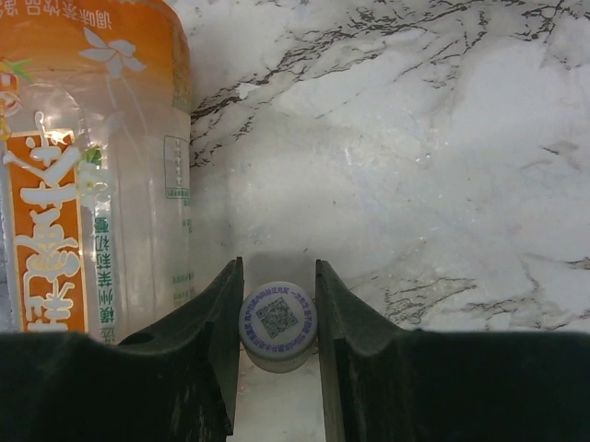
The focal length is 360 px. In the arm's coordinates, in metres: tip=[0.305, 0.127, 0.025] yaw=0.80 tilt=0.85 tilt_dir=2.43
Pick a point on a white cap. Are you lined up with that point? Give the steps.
White cap: pixel (277, 313)
Where the gripper would land if lowered straight down: (283, 270)
Error right in the picture ≈ 0.001 m
Error up in the picture ≈ -0.010 m
Picture right, in the arm's axes = (cos(yaw), sin(yaw)) = (cos(0.80), sin(0.80)) = (0.697, 0.717)
Picture up, in the arm's axes = (-sin(yaw), cos(yaw)) = (-0.717, 0.697)
Move = error right * picture right + error up * picture up = 0.001 * (0.697, 0.717) + (-0.010) * (-0.717, 0.697) = (0.008, -0.006) m
Goal = tip + move = (0.305, 0.127) + (0.008, -0.006) = (0.313, 0.121) m
Distance to move = sqrt(0.008^2 + (-0.006)^2) = 0.010 m
Lined up (within 0.02 m)? 0.010 < 0.02, so yes
